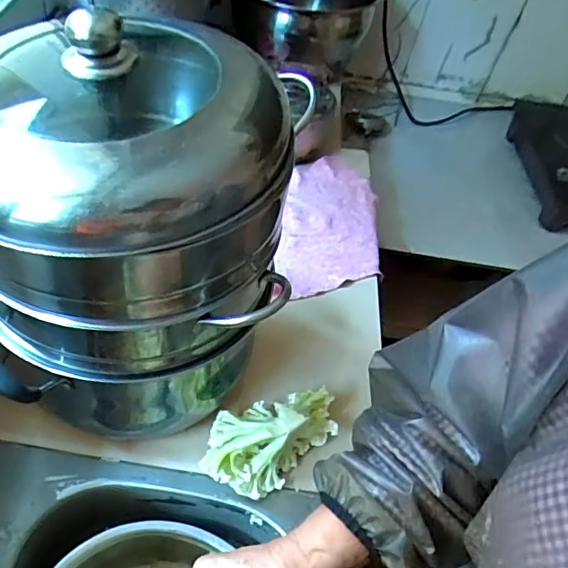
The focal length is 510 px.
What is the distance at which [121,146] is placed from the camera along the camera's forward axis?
0.321m

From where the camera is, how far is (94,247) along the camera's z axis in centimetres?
32.2

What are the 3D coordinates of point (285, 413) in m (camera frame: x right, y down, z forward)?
(-0.001, 0.130, 0.493)

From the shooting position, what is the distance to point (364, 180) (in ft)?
2.965

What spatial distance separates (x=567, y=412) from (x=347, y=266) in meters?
0.482

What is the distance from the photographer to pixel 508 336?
358 millimetres

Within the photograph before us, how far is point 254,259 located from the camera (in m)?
0.436

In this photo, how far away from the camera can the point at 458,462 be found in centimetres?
36.9

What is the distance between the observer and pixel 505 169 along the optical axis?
3.964ft

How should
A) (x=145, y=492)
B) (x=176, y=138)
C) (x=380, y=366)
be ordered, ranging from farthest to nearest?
1. (x=145, y=492)
2. (x=380, y=366)
3. (x=176, y=138)

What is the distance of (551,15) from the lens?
1224 millimetres

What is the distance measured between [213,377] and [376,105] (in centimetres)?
85.1

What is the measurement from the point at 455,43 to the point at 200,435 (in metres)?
1.068

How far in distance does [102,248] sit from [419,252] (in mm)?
760

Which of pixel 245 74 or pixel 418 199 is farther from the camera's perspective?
pixel 418 199

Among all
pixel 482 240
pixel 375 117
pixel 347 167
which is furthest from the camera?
pixel 375 117

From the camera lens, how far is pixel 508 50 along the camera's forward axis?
49.90 inches

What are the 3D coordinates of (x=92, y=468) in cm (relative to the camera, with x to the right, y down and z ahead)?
(-20.7, 19.9, 49.8)

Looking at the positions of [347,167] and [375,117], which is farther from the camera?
[375,117]

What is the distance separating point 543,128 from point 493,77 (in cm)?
15.6

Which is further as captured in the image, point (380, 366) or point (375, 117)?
point (375, 117)

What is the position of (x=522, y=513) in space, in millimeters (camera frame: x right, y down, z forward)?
(130, 129, 288)

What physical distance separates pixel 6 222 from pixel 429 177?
97.7 cm
